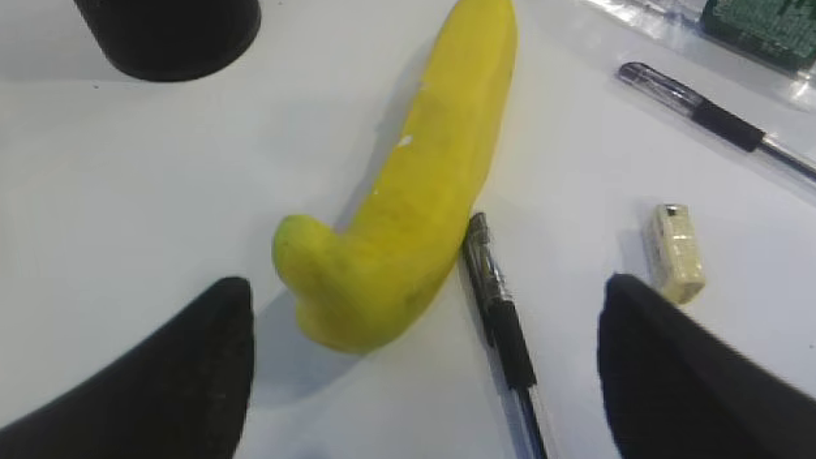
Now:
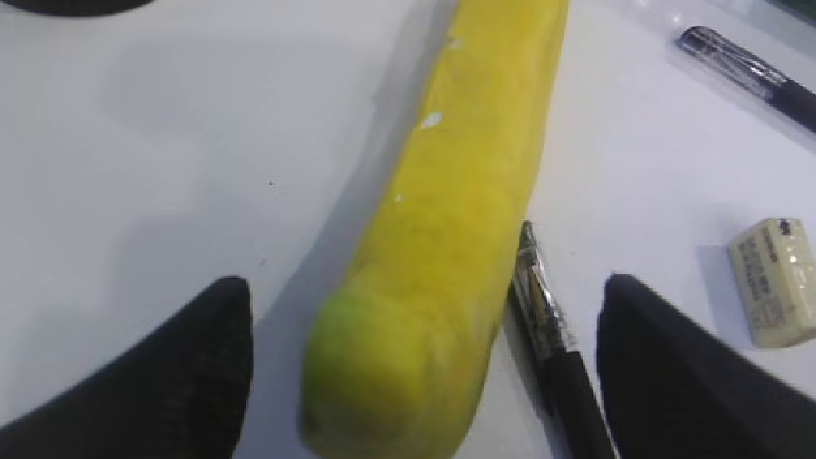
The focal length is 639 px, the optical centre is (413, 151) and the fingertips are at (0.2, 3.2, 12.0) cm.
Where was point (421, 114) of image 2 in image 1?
[400, 137]
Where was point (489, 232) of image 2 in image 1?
[435, 212]
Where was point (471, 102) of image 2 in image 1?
[432, 127]
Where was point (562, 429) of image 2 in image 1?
[498, 356]
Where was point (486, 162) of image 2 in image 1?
[439, 167]
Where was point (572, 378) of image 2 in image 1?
[506, 320]
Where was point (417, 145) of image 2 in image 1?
[394, 157]
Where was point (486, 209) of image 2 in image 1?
[435, 197]
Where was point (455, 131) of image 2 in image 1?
[420, 147]
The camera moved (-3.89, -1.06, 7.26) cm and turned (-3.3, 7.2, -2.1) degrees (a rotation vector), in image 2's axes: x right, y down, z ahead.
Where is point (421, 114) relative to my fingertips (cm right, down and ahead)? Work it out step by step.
Match in image 1: (400, 137)
Lens distortion: small
With the camera's turn undone = (400, 137) rotated by (3.3, -7.2, 2.1) degrees = (320, 98)
Shift in x = 320 - 421 = -101 px
Pixels from centre = 320 - 413 = -93 px
Depth = (focal length * move right - pixels from centre * move ahead) / shift = (639 * (-3.89) - (-93) * 7.26) / (-101) = (-2485.71 - (-675.18)) / (-101) = -1810.53 / (-101) = 17.9 cm
Right of the camera = (x - centre x) * depth / focal length = (421 - 413) * 17.9 / 639 = 0.2 cm
Down from the camera = (y - centre y) * depth / focal length = (114 - 151) * 17.9 / 639 = -1.0 cm
Offset = (right, down, depth) - fingertips = (0.2, -1.0, 17.9) - (0.2, 3.2, 12.0) = (0.0, -4.2, 5.9) cm
Would the fingertips close on that exact spot? no
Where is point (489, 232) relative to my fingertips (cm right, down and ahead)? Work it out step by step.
Match in image 1: (435, 212)
Lens distortion: small
With the camera's turn undone = (435, 212) rotated by (3.3, -7.2, 2.1) degrees = (353, 174)
Shift in x = 353 - 489 = -136 px
Pixels from centre = 353 - 413 = -60 px
Depth = (focal length * move right - pixels from centre * move ahead) / shift = (639 * (-3.89) - (-60) * 7.26) / (-136) = (-2485.71 - (-435.6)) / (-136) = -2050.11 / (-136) = 15.1 cm
Right of the camera = (x - centre x) * depth / focal length = (489 - 413) * 15.1 / 639 = 1.8 cm
Down from the camera = (y - centre y) * depth / focal length = (232 - 151) * 15.1 / 639 = 1.9 cm
Offset = (right, down, depth) - fingertips = (1.8, 1.9, 15.1) - (0.2, 3.2, 12.0) = (1.6, -1.3, 3.1) cm
Would the fingertips close on that exact spot? no
